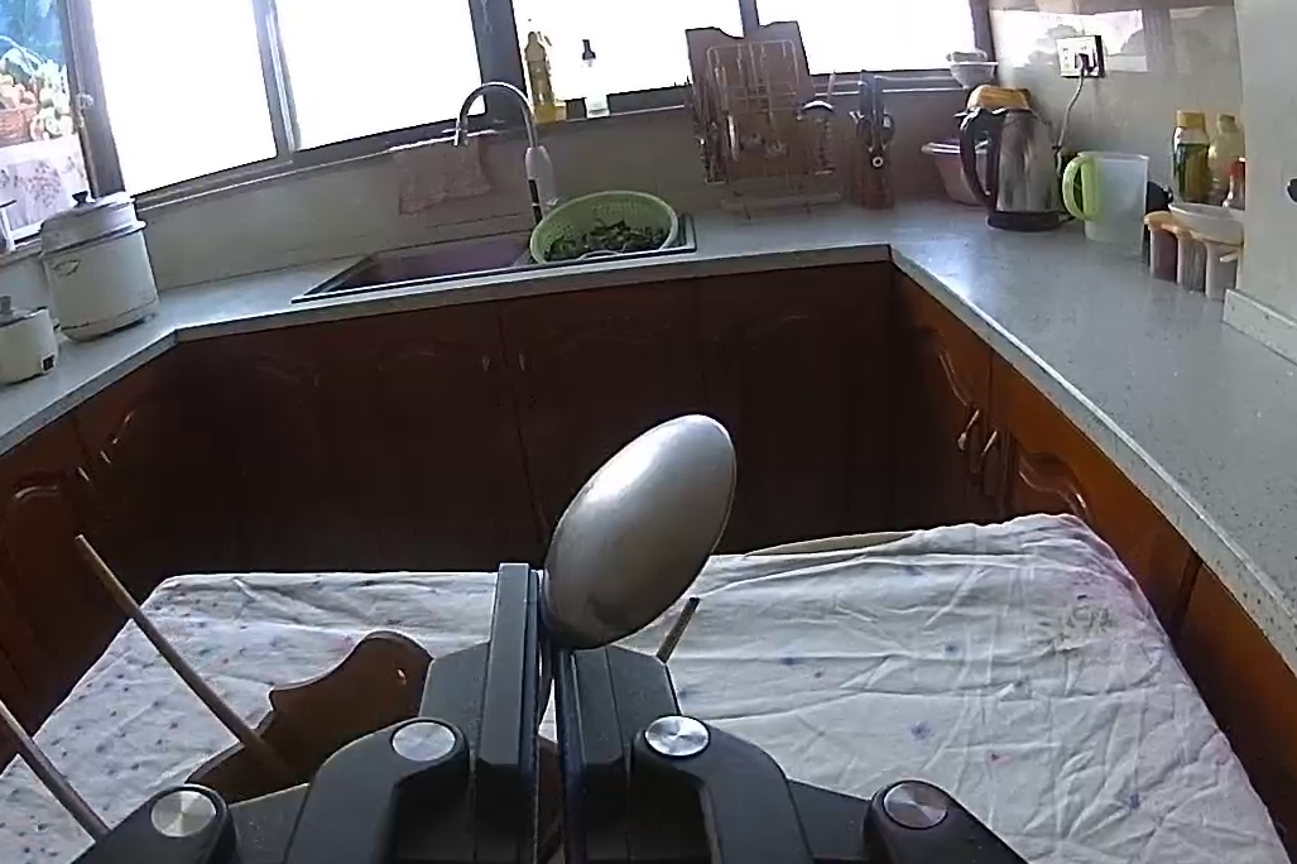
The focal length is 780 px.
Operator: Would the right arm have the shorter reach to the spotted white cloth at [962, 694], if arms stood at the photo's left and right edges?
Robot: Yes.
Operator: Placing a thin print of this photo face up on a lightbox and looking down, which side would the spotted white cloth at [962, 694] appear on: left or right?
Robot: Right.
